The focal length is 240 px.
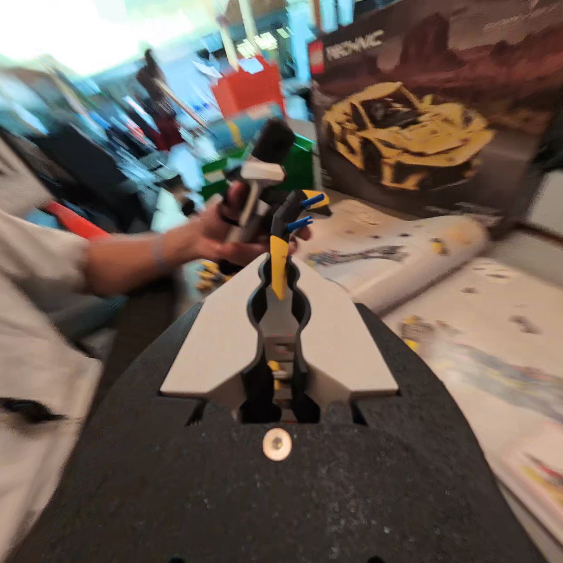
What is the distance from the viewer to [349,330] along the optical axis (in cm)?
8.3

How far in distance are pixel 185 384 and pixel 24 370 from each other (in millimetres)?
363

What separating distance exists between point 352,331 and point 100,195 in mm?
1463

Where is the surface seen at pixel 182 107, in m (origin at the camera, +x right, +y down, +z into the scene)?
(-0.618, -1.090, 1.479)

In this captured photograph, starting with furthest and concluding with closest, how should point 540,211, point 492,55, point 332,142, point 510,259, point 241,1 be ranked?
point 241,1 → point 332,142 → point 540,211 → point 510,259 → point 492,55

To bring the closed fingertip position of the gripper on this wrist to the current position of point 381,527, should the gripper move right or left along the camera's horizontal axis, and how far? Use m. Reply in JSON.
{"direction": "right", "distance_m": 0.017}

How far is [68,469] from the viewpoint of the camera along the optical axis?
0.049 m

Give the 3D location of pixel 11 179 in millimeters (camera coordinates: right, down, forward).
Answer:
(-672, -253, 587)

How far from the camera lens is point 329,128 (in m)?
0.474

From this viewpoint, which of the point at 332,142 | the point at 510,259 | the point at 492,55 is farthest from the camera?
the point at 332,142

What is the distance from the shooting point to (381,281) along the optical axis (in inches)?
10.12

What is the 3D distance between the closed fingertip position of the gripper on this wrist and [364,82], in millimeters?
386

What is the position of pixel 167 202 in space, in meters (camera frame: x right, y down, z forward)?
(-0.395, -0.275, 0.820)

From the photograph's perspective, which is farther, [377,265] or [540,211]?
[540,211]

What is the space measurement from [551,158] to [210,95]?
4852mm

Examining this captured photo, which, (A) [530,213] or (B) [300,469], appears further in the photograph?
(A) [530,213]

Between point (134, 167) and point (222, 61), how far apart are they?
4.037 metres

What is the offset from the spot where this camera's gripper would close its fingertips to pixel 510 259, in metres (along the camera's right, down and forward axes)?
(0.281, -0.012, 0.137)

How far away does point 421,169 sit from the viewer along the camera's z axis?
0.357m

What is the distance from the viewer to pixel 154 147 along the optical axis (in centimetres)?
298.5

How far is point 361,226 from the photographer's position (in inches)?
16.48

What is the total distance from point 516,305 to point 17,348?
56.7 centimetres

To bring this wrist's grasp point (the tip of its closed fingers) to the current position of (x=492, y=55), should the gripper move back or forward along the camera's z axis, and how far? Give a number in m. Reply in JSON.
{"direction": "forward", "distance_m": 0.087}

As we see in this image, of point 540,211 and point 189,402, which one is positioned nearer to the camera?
point 189,402

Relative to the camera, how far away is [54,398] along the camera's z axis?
0.957ft

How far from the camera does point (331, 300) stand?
0.096 meters

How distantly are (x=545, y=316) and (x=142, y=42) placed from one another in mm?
6688
